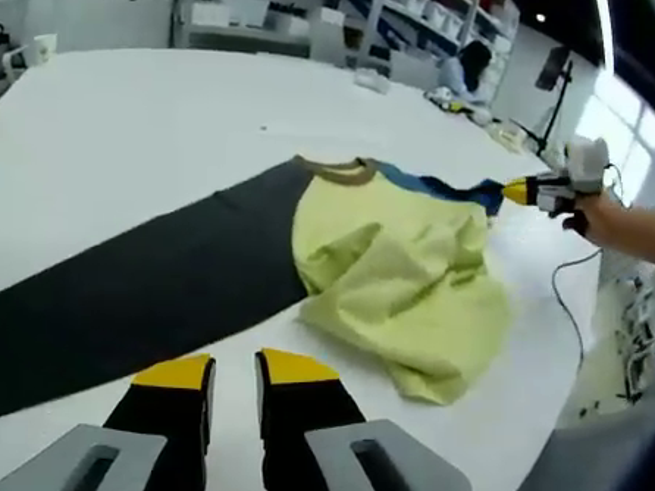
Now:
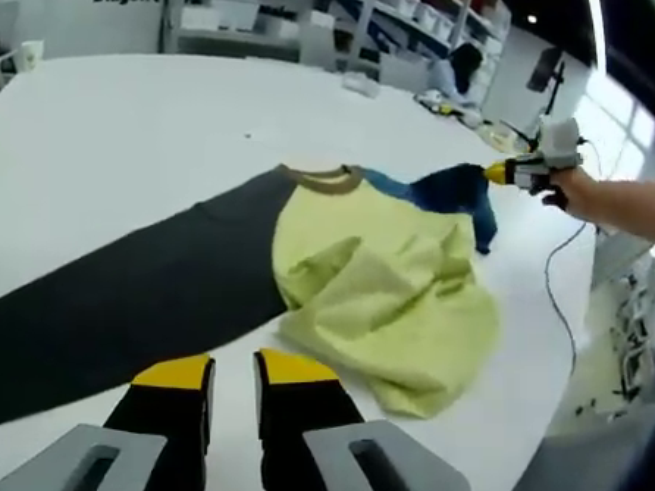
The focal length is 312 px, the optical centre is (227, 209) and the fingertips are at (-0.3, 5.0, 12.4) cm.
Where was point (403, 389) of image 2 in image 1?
[421, 374]
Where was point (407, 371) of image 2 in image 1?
[425, 356]
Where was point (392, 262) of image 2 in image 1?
[410, 249]
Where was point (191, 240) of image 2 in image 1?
[212, 227]
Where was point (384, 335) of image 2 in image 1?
[402, 322]
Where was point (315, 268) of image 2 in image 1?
[335, 254]
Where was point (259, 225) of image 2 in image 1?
[277, 214]
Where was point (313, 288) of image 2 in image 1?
[333, 274]
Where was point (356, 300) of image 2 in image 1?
[375, 285]
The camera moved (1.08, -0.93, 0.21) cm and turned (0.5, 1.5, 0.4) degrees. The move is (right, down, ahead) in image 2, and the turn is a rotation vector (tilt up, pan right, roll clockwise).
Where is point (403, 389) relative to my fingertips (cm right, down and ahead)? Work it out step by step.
In image 1: (421, 374)
Lens distortion: too large to triangulate
Depth by eye ≈ 18.2 cm
Right of the camera ≈ 13.5 cm
Down from the camera ≈ 13.8 cm
Offset = (right, down, depth) - fingertips = (13.5, 13.8, 18.2) - (-0.3, 5.0, 12.4) = (13.8, 8.8, 5.8) cm
Is that point where the fingertips would close? no
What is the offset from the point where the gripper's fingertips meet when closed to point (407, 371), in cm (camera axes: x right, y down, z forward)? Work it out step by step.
In image 1: (425, 356)
Lens distortion: too large to triangulate
Depth by eye ≈ 18.1 cm
Right of the camera ≈ 13.4 cm
Down from the camera ≈ 12.0 cm
Offset = (right, down, depth) - fingertips = (13.4, 12.0, 18.1) - (-0.3, 5.0, 12.4) = (13.7, 7.0, 5.7) cm
Is that point where the fingertips would close? no
